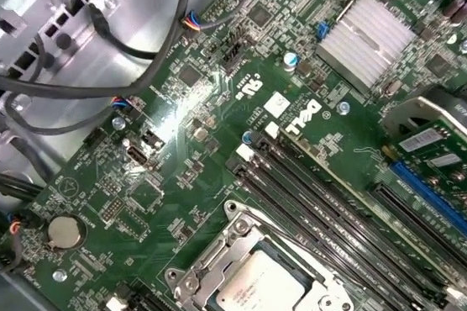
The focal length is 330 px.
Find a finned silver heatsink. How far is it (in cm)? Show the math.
Location: (368, 34)
Endpoints: (339, 72), (390, 12)
Apparent span = √((390 − 339)² + (72 − 12)²) = 79 px
Physical span ≈ 4.8 cm
Distance = focal length × physical span ÷ apparent span = 330 × 4.8 ÷ 79 = 20.1 cm
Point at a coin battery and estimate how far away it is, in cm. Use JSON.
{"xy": [64, 234], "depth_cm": 19.7}
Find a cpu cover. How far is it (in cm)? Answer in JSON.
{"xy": [212, 253], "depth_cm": 19.8}
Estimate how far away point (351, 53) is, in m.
0.20
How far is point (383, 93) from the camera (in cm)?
20.7
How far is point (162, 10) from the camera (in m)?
0.22
